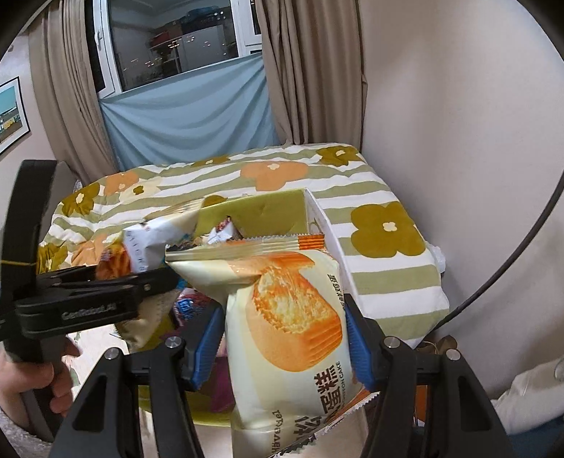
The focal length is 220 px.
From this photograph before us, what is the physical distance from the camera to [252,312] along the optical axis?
0.270 feet

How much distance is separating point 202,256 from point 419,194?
951mm

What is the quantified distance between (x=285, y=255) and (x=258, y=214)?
277mm

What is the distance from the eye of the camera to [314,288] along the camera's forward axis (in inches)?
3.63

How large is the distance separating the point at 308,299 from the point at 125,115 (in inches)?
68.02

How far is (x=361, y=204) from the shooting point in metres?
0.770

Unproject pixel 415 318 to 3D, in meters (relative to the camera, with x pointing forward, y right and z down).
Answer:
(0.472, 0.351, 0.229)

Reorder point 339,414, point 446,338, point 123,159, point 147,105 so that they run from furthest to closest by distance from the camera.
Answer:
point 123,159
point 147,105
point 446,338
point 339,414

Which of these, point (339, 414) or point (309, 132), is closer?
point (339, 414)

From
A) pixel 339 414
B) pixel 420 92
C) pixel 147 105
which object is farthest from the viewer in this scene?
pixel 147 105

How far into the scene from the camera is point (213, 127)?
4.406 ft

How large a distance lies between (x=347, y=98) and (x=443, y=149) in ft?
2.501

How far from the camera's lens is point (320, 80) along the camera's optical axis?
1117 millimetres

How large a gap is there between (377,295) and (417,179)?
0.572 metres

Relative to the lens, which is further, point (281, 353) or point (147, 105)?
point (147, 105)

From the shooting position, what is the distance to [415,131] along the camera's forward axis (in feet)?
2.411

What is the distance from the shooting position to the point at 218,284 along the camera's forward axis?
91 millimetres

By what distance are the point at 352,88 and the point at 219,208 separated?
119.2 cm

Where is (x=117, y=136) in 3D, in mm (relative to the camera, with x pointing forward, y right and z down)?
(1200, -1197, -702)

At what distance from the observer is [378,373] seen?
5.9 cm

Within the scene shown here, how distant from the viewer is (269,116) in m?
1.353

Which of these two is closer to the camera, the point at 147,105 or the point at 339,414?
the point at 339,414

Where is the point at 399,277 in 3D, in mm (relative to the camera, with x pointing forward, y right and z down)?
(549, 329, 130)
